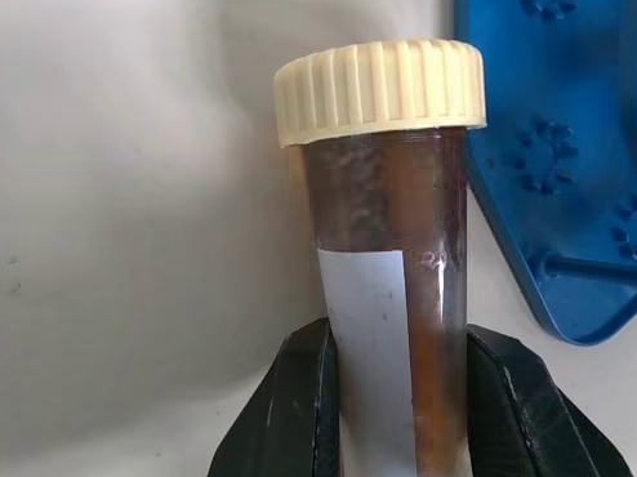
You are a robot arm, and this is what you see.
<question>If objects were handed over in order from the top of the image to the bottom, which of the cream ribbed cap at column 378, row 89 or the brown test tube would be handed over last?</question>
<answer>the brown test tube</answer>
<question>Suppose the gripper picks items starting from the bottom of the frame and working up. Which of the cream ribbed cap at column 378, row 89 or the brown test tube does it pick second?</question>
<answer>the cream ribbed cap</answer>
